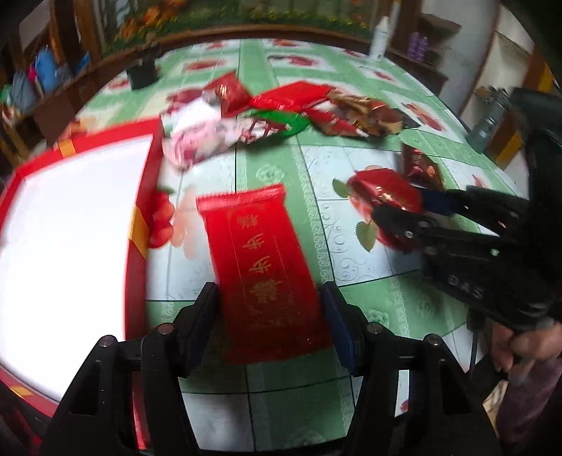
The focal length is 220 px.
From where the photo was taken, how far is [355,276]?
13.4 centimetres

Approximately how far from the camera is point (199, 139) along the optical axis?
16.1 cm

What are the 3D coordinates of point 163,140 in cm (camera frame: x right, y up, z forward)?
(-10.3, 8.7, 17.8)

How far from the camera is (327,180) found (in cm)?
17.4

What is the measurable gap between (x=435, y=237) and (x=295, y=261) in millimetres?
81

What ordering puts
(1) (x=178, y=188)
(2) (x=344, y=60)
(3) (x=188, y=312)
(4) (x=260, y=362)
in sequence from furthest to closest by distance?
1. (2) (x=344, y=60)
2. (1) (x=178, y=188)
3. (4) (x=260, y=362)
4. (3) (x=188, y=312)

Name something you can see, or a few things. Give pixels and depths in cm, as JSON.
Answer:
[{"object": "long red packet", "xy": [263, 266], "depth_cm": 11.7}]

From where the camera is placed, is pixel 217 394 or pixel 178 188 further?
pixel 178 188

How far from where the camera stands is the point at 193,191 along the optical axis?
0.531ft

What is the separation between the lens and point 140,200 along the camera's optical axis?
12.6cm

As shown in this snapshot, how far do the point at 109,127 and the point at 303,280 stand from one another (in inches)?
12.66

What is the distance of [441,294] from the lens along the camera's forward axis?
0.127 metres

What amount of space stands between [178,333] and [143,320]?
5.9cm

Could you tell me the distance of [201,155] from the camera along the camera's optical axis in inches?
6.74

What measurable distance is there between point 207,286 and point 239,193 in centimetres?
7.0

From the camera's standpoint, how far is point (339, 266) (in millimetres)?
137

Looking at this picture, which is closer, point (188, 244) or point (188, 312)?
point (188, 312)

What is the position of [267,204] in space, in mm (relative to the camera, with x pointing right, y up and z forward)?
(-2, 17, 141)
